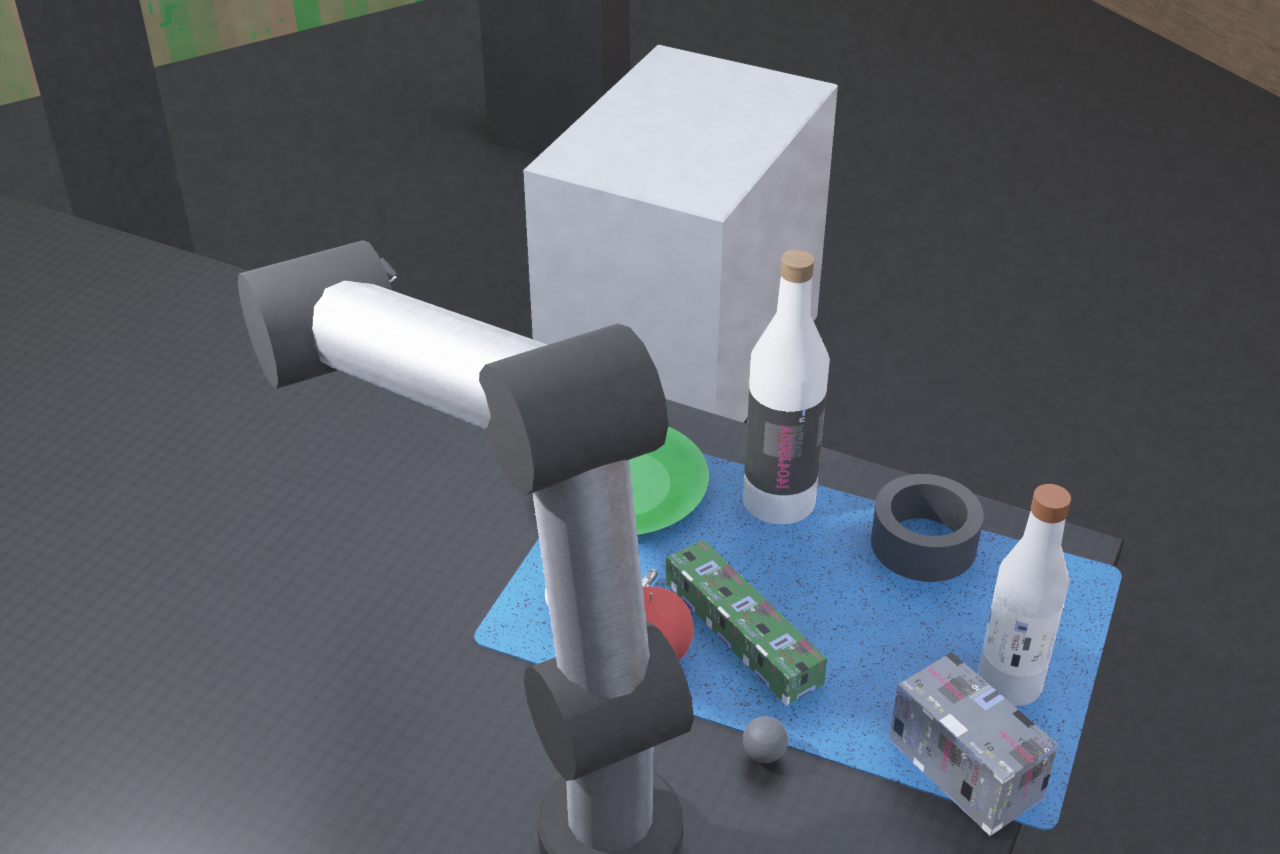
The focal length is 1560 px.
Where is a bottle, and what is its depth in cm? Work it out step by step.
Location: (786, 403)
Opposite edges: (749, 384), (826, 389)
Size in the image = sqrt((826 - 749)^2 + (389 - 384)^2) = 77 px
Actual size: about 7.4 cm
Depth = focal length * actual size / size in the image = 1560 * 7.4 / 77 = 149.9 cm
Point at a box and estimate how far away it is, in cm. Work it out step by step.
Location: (972, 742)
Opposite edges: (907, 679), (1037, 802)
Size in the image = sqrt((1037 - 907)^2 + (802 - 679)^2) = 179 px
Actual size: about 14.8 cm
Depth = focal length * actual size / size in the image = 1560 * 14.8 / 179 = 129.0 cm
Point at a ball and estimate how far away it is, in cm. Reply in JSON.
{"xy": [765, 739], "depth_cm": 134.3}
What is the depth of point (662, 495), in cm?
162.9
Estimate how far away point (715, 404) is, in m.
2.934
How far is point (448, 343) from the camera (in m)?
1.090
